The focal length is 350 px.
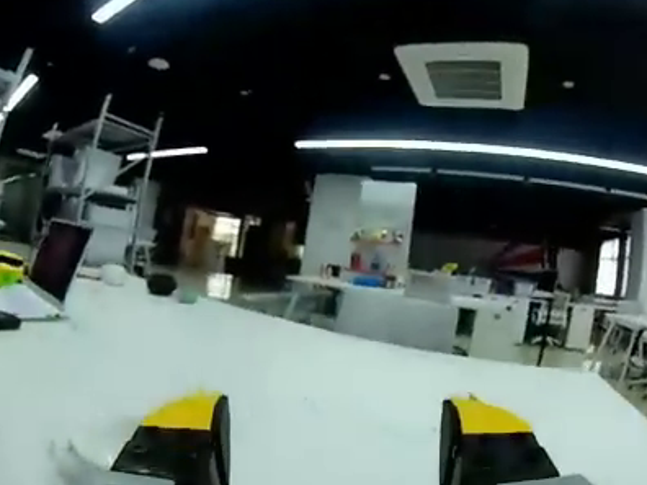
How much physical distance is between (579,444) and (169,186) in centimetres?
606.8

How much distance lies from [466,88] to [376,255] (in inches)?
92.75

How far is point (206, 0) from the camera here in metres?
1.929

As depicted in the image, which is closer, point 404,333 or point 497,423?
point 497,423

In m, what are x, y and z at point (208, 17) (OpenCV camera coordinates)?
(-0.893, -1.712, 2.117)

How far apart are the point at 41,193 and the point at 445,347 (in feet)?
13.386

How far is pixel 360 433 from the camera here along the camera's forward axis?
18.42 inches

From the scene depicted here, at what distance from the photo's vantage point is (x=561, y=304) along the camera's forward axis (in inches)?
171.86

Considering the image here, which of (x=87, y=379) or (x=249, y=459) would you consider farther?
(x=87, y=379)

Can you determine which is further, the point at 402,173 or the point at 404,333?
the point at 402,173

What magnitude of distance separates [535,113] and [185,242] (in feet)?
17.160

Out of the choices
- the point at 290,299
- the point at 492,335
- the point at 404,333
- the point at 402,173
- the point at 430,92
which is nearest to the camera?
the point at 404,333

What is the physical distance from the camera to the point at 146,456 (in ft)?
0.208

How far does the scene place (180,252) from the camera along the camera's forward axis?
17.527ft

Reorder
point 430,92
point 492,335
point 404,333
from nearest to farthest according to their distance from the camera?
1. point 404,333
2. point 430,92
3. point 492,335

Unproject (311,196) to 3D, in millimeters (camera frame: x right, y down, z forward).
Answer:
(-200, -745, 5598)

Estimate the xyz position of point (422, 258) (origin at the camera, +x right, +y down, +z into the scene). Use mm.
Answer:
(1479, 247, 5030)

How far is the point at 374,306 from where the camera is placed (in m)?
1.274

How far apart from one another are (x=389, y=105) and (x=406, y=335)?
2.650 metres

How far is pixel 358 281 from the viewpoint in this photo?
3951 mm

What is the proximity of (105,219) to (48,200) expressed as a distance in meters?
1.269

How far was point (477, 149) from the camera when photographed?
11.768ft

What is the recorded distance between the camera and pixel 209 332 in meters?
0.922
